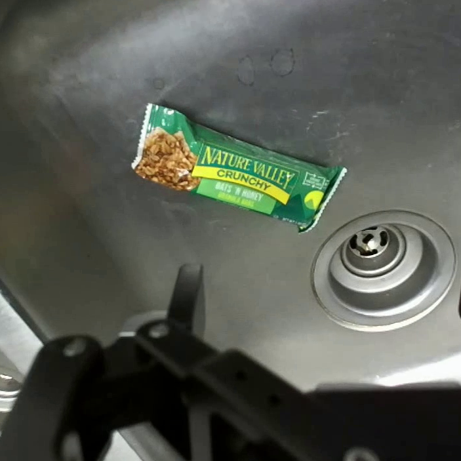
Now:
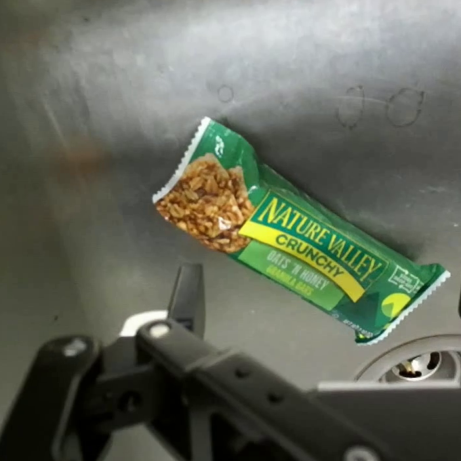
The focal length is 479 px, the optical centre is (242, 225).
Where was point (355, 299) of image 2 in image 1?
[284, 202]
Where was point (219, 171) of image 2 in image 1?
[167, 137]
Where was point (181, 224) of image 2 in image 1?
[154, 179]
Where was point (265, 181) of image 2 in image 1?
[199, 137]
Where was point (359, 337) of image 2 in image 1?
[299, 229]
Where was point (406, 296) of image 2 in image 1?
[319, 192]
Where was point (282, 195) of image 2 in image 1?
[213, 143]
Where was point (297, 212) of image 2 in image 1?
[225, 152]
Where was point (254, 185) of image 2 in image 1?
[192, 141]
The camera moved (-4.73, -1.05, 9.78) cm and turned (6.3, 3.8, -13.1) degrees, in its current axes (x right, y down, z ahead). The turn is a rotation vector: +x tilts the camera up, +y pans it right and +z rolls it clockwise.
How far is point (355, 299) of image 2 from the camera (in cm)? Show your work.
Same point in image 1: (284, 202)
Lens distortion: small
Without the rotation = (284, 202) rotated by (-6.3, -3.8, 13.1) degrees = (251, 261)
Disparity in x = 251 - 355 = -104 px
Pixels from centre = 251 - 242 = 9 px
Depth = (focal length × move right - pixels from centre × move ahead) / disparity = (479 × (-4.73) - 9 × 9.78) / (-104) = (-2265.67 - 88.02) / (-104) = -2353.69 / (-104) = 22.6 cm
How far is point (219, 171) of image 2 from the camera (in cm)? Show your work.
Same point in image 1: (167, 137)
Lens distortion: small
Without the rotation = (167, 137) rotated by (-6.3, -3.8, 13.1) degrees = (152, 171)
Disparity in x = 152 - 219 = -67 px
Pixels from centre = 152 - 242 = -90 px
Depth = (focal length × move right - pixels from centre × move ahead) / disparity = (479 × (-4.73) - (-90) × 9.78) / (-67) = (-2265.67 - (-880.2)) / (-67) = -1385.47 / (-67) = 20.7 cm
